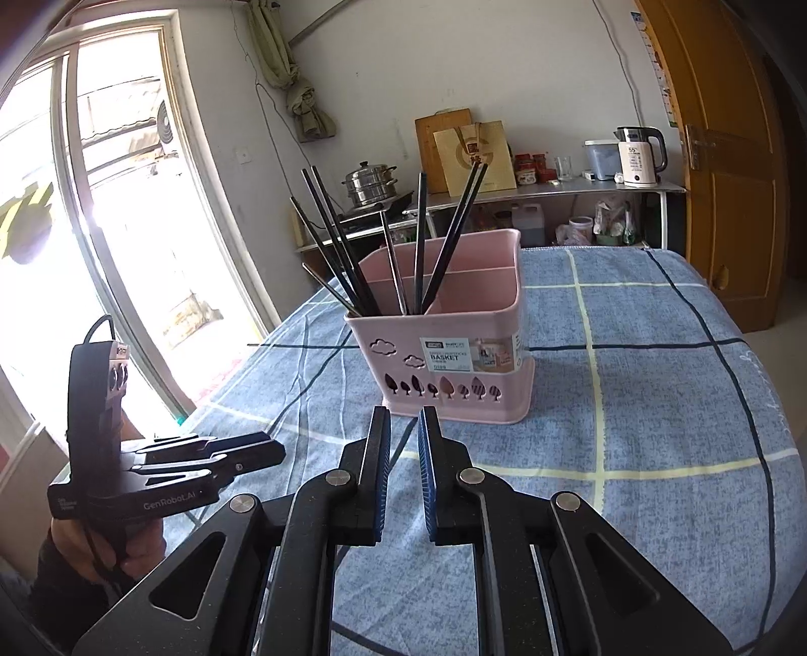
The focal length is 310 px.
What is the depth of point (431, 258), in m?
0.293
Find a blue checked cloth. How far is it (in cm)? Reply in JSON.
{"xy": [654, 420], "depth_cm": 18.5}
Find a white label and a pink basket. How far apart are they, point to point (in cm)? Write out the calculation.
White label: pixel (447, 353), depth ≈ 23.6 cm
Pink basket: pixel (466, 338), depth ≈ 22.0 cm
Offset across the image ≈ 1.7 cm
Depth offset = 23.6 - 22.0 = 1.6 cm
Distance = √(offset across the image² + depth offset²) = √(1.7² + 1.6²) = 2.3 cm
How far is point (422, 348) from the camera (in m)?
0.243
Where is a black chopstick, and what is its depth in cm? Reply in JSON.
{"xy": [418, 263], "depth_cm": 23.8}
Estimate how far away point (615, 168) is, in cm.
94.3
